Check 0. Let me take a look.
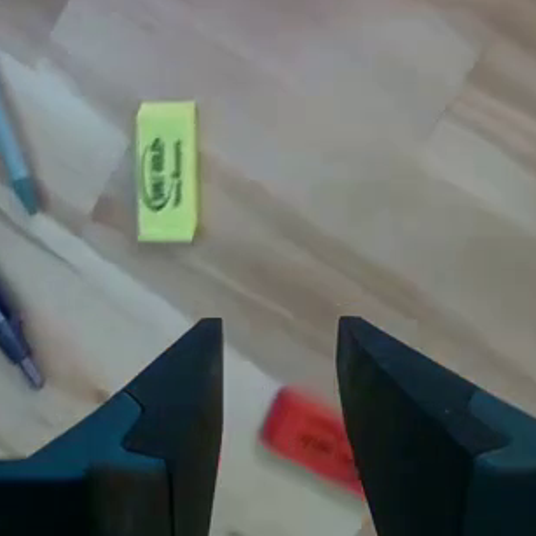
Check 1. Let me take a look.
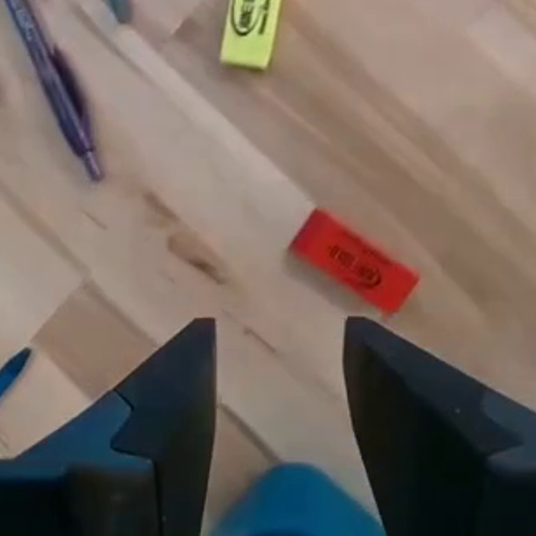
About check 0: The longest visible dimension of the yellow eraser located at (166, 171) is 50 mm.
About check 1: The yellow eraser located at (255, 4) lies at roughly 228 mm from the camera.
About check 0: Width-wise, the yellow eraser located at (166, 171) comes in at 23 mm.
